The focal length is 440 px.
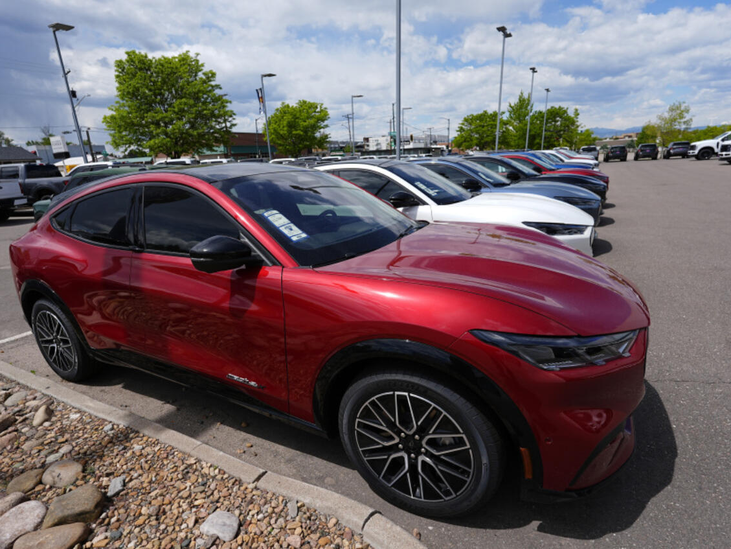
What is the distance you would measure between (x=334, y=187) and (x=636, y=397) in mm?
2207

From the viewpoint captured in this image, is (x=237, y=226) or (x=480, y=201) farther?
(x=480, y=201)

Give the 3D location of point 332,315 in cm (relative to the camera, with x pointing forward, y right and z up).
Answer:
(200, -15, -19)

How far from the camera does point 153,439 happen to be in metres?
2.72

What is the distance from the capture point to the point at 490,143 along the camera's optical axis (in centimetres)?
6452

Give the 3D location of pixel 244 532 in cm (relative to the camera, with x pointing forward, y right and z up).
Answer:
(203, -55, -118)

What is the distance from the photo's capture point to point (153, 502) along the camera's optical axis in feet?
7.40

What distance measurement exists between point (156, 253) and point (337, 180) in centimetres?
138

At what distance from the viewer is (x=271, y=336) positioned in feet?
7.26

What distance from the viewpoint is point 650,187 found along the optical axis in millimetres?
15631

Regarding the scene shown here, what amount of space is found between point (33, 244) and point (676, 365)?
4977 millimetres

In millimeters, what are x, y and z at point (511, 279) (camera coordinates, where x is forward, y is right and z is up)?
(2055, 689, -21)

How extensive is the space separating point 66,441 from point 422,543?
2318 millimetres

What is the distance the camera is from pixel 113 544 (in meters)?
2.04

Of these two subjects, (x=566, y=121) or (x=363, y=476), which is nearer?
(x=363, y=476)

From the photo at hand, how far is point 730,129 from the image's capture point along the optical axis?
5594 centimetres

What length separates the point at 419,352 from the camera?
1.80 m

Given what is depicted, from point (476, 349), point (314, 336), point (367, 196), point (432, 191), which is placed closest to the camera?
point (476, 349)

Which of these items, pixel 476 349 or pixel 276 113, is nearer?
pixel 476 349

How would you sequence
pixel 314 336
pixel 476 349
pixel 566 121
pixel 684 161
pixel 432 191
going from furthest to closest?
1. pixel 566 121
2. pixel 684 161
3. pixel 432 191
4. pixel 314 336
5. pixel 476 349

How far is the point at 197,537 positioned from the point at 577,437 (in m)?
1.73

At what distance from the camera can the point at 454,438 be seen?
1.90 meters

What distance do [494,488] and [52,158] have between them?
9092 cm
